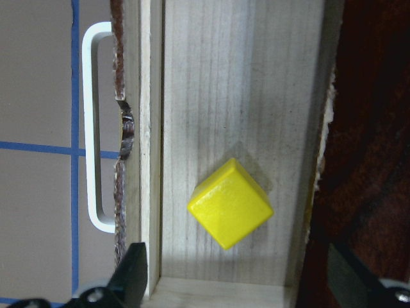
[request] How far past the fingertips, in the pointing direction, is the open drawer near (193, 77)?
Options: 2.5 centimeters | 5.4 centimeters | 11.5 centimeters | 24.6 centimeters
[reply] 11.5 centimeters
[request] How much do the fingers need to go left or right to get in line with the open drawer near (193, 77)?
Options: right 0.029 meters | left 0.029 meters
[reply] left 0.029 meters
